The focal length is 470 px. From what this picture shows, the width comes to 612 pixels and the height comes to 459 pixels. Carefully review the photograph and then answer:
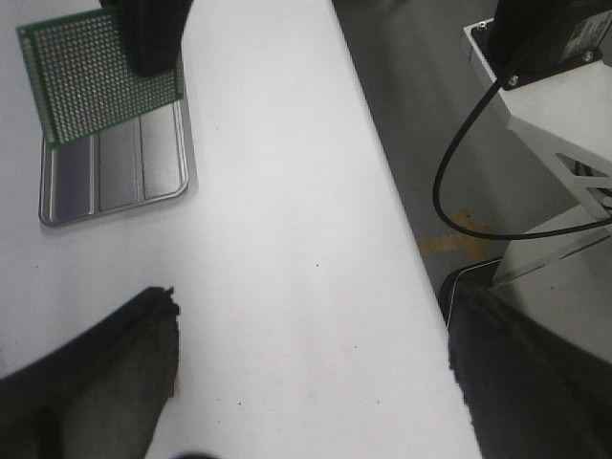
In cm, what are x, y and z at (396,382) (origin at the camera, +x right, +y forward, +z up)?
(6.6, 34.7, -12.9)

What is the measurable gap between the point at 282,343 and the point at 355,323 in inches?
2.34

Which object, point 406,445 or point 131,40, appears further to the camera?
point 406,445

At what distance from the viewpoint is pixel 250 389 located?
14.19 inches

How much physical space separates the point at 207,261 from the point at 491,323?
1.119 feet

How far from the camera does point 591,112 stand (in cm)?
38.3

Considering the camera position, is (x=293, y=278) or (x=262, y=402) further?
(x=293, y=278)

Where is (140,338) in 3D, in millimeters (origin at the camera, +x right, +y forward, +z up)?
(-32, 90, -25)

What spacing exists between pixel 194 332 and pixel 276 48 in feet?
0.99

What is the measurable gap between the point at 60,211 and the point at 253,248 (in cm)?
19.4

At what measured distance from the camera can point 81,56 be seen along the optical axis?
21.0 centimetres

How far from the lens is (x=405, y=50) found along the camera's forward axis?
4.699 ft

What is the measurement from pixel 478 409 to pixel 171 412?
318mm

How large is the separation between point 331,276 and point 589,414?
12.73 inches

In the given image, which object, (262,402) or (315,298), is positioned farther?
(315,298)

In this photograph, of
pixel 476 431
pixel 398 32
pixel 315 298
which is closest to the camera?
pixel 476 431

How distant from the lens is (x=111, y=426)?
0.08 metres

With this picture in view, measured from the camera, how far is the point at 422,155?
127.7cm

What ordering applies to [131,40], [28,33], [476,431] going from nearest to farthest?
[476,431] → [28,33] → [131,40]

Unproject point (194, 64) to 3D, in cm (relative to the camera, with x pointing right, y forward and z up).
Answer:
(-12.1, 50.5, 15.4)

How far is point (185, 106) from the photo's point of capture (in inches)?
18.98

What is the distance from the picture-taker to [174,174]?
17.66 inches

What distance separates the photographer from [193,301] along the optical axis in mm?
397
